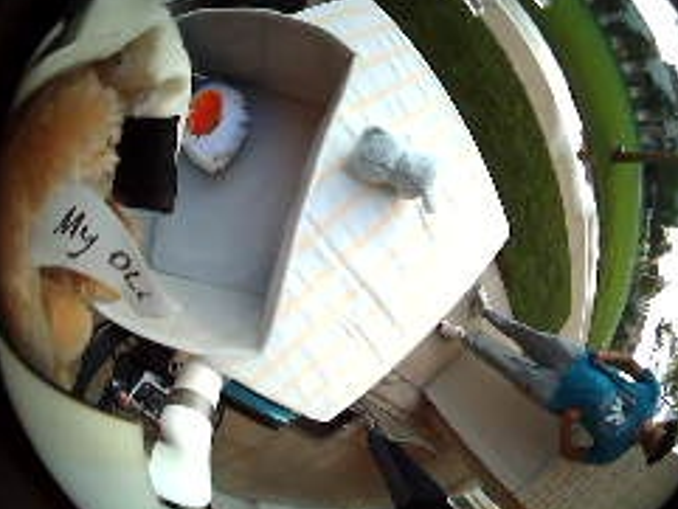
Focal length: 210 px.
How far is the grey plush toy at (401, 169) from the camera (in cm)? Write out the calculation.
True size ~ 13.2 cm
Endpoints: (355, 146), (433, 185)
Size in pixels = sqrt((433 - 355)**2 + (185 - 146)**2) = 87 px
Distance = focal length * true size / size in pixels = 210 * 13.2 / 87 = 31.9 cm
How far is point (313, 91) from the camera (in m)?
0.249
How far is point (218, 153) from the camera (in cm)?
22.2
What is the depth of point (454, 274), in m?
0.473
